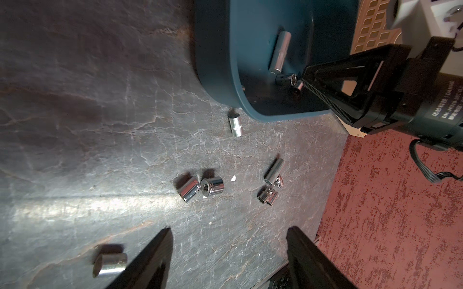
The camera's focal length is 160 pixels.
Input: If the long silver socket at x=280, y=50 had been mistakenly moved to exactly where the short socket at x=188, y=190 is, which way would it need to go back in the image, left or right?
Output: Right.
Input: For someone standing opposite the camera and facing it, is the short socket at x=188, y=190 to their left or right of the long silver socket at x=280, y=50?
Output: Right.
